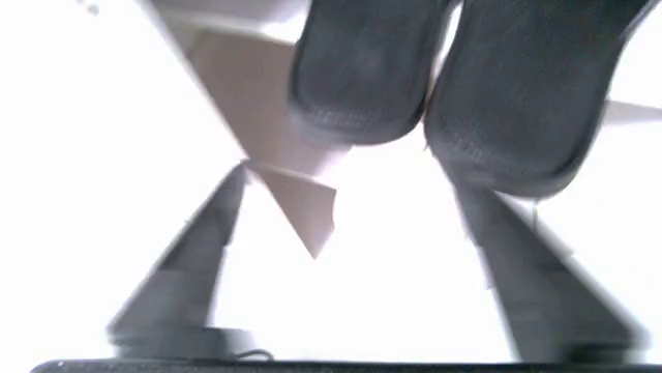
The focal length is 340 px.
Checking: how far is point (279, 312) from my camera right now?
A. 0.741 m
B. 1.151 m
A
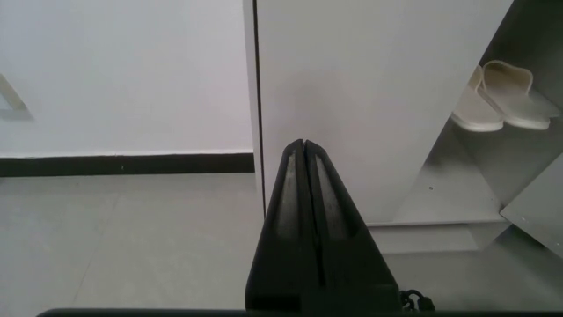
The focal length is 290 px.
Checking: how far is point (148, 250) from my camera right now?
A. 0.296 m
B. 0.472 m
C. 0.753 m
C
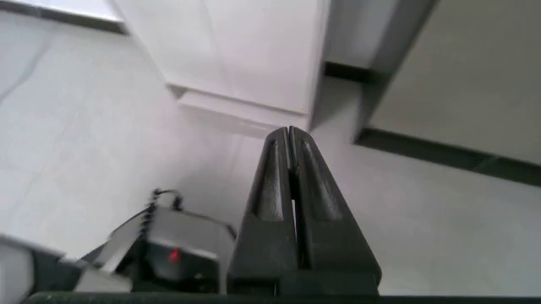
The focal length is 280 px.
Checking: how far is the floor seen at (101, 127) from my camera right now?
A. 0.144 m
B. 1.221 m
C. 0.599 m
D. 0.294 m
B
